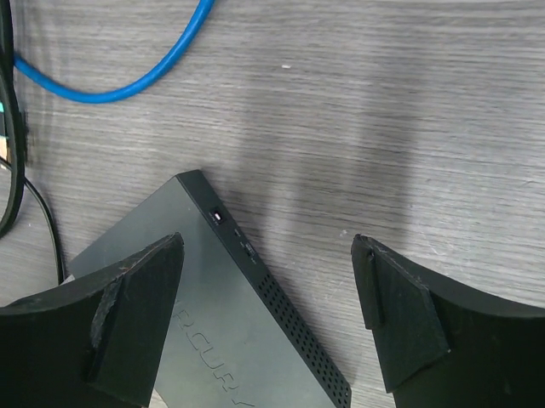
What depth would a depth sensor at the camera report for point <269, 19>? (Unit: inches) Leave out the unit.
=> 6.4
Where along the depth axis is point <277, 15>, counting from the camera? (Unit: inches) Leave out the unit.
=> 6.4
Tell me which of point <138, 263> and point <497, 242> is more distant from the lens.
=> point <497, 242>
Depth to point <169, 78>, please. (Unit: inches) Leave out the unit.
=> 7.2
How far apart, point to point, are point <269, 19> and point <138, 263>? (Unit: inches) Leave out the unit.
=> 5.2
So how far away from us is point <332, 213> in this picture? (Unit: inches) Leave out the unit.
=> 6.9
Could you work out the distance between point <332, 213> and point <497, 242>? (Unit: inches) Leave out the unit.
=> 3.1
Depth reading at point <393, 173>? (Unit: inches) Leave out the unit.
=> 6.4
